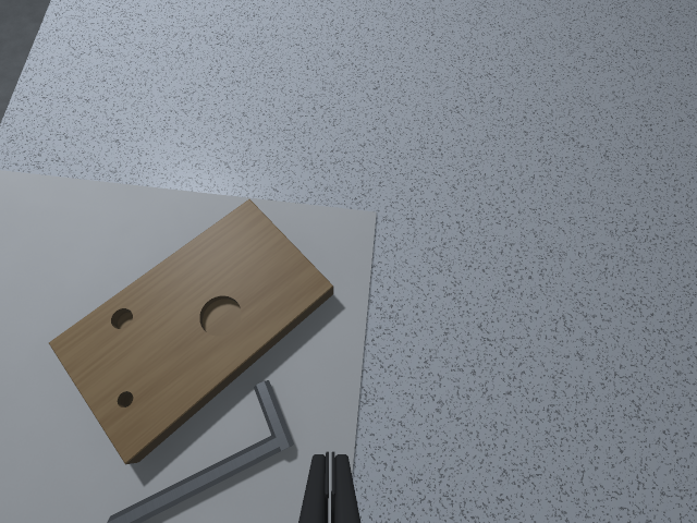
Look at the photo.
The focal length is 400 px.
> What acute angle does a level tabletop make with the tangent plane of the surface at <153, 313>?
Approximately 0 deg
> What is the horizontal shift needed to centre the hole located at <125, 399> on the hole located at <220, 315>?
Approximately 56 millimetres
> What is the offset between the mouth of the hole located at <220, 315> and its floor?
Approximately 5 millimetres
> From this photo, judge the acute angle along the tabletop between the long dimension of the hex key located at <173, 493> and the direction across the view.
Approximately 26 deg
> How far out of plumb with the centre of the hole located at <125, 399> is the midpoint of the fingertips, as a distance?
Approximately 98 millimetres
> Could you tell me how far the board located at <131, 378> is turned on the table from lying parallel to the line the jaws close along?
Approximately 43 deg
